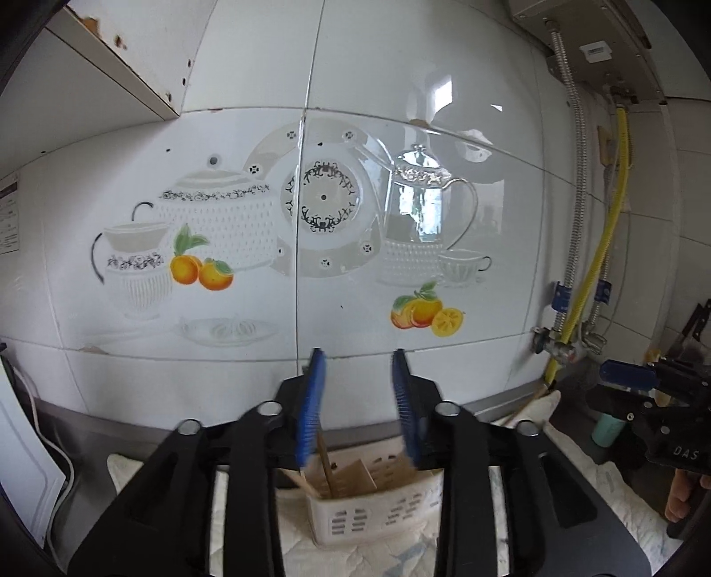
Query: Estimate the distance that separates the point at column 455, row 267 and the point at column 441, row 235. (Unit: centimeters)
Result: About 4.3 cm apart.
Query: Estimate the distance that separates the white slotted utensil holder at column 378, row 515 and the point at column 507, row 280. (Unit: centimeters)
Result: About 32.8 cm apart.
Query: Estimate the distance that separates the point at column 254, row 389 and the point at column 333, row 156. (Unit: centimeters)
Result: About 25.5 cm apart.
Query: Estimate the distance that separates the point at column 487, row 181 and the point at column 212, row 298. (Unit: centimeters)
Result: About 32.8 cm apart.
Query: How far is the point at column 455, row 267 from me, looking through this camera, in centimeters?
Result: That's 30.1 cm.
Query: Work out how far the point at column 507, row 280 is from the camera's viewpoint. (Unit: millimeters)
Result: About 330 mm from the camera.
